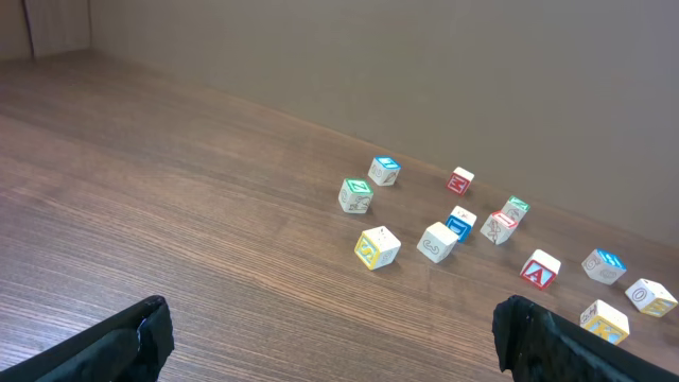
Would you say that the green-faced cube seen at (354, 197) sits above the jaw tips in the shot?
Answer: yes
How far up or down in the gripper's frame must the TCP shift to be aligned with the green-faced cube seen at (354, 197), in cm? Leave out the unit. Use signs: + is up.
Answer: -11
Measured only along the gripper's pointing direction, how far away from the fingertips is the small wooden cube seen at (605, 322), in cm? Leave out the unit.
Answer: 18
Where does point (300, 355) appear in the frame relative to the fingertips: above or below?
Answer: below
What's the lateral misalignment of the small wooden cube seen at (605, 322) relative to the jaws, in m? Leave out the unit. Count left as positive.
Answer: -0.27
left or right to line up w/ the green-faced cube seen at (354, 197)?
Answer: right
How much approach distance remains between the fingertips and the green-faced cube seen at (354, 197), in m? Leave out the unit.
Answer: 0.29
